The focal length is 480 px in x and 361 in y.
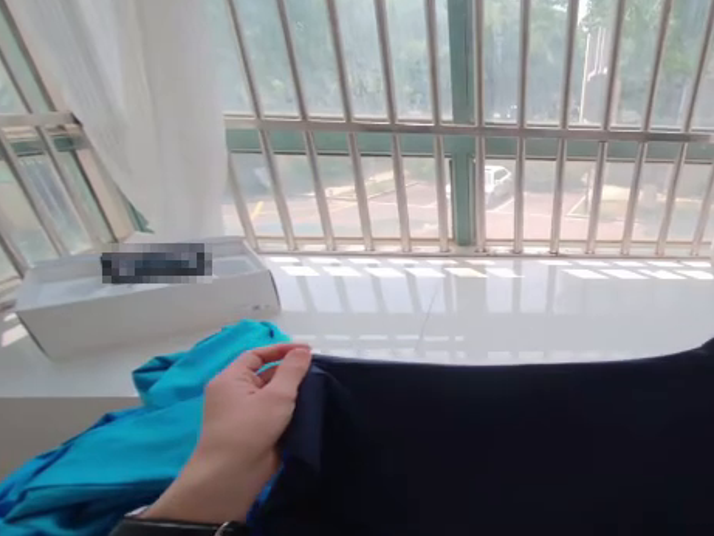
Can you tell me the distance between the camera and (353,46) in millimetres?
1133

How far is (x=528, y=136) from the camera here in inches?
43.67

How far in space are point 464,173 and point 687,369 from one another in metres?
1.019

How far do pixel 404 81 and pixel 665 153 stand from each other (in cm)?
66.8

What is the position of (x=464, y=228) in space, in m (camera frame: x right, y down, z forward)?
(0.283, -0.146, 1.312)

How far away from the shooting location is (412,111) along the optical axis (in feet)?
4.036

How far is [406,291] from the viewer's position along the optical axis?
1.458 metres

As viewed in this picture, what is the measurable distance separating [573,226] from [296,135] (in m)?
0.731

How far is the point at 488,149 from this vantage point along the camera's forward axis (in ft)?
3.793

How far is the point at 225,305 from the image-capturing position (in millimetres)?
1102

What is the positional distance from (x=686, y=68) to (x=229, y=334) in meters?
1.121

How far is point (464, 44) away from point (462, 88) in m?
0.115

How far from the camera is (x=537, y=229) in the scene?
1.220 m

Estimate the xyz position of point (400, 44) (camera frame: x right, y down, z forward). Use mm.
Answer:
(102, -647, 1124)

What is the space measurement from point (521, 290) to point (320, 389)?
3.370 ft

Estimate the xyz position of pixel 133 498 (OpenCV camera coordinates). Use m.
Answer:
(-0.148, 0.217, 0.412)

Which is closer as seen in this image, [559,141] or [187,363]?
[187,363]

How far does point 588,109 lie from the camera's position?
1.029 meters

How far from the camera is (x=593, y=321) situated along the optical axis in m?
1.238
